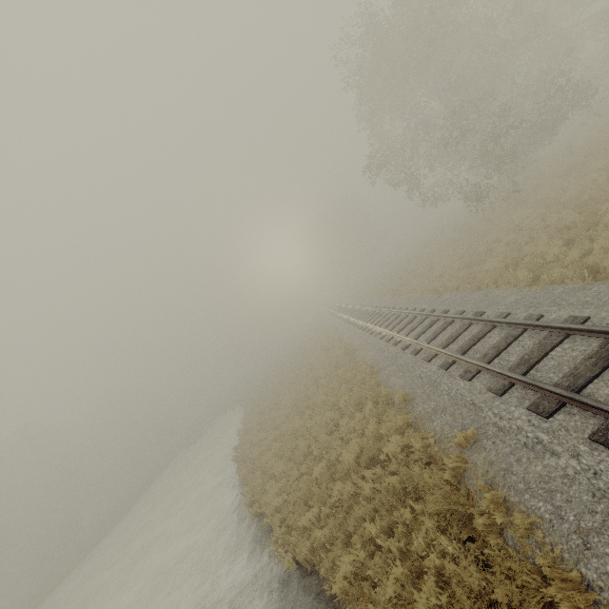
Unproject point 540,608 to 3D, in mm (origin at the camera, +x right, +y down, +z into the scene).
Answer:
(2692, 3461, 3467)

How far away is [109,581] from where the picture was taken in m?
20.3

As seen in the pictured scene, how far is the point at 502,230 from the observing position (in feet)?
54.7

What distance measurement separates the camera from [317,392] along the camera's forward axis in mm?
18125

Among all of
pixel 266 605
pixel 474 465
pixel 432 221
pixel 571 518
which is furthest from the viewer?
pixel 432 221

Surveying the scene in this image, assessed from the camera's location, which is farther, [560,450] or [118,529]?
[118,529]

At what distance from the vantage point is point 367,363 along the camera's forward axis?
605 inches

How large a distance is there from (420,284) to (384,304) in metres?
3.38

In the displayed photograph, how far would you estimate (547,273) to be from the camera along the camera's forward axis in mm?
9938

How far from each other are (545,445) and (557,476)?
511 mm

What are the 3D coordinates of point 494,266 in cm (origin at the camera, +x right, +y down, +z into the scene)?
(853, -169, 1369)

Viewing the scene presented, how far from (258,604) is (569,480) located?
314 inches

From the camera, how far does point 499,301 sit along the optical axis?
10.4m

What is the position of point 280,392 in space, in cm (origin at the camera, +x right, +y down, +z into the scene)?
(-219, 795, 2750)

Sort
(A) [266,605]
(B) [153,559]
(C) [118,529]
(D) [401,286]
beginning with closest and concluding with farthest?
(A) [266,605], (B) [153,559], (D) [401,286], (C) [118,529]

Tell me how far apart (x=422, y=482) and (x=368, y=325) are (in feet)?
46.9

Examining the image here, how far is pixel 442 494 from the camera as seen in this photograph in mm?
5465

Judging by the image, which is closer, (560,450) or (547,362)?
(560,450)

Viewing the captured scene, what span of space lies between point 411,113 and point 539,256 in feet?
64.8

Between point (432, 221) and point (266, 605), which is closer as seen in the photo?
point (266, 605)

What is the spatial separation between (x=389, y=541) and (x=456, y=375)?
14.1 ft
